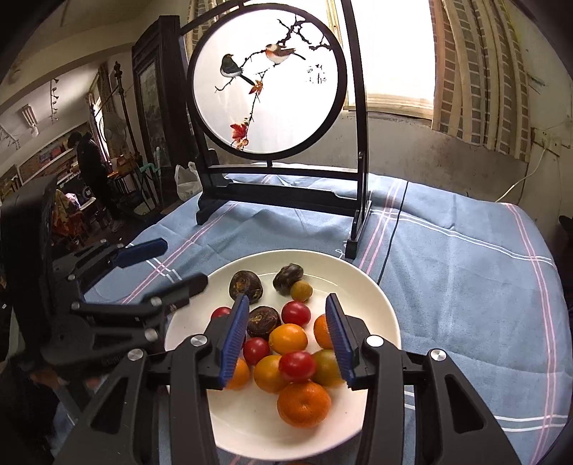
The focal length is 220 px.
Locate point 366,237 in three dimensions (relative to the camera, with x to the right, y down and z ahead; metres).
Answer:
(0.133, -0.011, 0.360)

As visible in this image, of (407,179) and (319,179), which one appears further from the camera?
(407,179)

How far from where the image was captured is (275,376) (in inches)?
6.64

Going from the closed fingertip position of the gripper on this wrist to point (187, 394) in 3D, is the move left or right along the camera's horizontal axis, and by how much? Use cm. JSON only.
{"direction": "left", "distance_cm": 3.1}

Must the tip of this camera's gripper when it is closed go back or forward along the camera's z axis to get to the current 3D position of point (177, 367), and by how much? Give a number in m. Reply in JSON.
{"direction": "back", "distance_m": 0.068}

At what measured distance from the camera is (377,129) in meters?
0.825

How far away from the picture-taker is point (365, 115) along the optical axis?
0.829 ft

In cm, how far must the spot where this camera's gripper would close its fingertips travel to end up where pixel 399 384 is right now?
8.4

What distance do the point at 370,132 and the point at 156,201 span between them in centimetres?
206.6

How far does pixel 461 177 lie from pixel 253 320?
1015 millimetres

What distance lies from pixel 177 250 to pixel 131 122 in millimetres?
1978

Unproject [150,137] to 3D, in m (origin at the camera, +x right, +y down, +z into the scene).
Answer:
(-1.114, -0.863, 1.387)

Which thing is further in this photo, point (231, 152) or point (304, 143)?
point (231, 152)

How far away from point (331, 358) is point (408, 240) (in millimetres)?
255

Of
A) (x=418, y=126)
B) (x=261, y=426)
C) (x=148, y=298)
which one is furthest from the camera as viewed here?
(x=418, y=126)

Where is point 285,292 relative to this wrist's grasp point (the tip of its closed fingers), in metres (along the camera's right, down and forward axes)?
(-0.004, 0.027, 0.151)

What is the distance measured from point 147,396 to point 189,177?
1.314m

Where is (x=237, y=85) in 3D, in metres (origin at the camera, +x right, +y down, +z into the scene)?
(-0.086, -0.272, 0.301)

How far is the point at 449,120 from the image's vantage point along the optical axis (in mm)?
537

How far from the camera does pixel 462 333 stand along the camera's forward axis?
0.623 ft

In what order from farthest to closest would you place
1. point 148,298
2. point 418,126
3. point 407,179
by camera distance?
point 407,179
point 418,126
point 148,298

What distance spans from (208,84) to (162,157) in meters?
1.429

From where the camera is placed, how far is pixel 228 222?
1.461 feet

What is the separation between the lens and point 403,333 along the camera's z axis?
8.49 inches

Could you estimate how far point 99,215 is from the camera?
7.883 ft

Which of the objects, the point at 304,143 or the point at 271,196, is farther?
the point at 271,196

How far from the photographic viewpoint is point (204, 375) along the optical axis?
0.209 ft
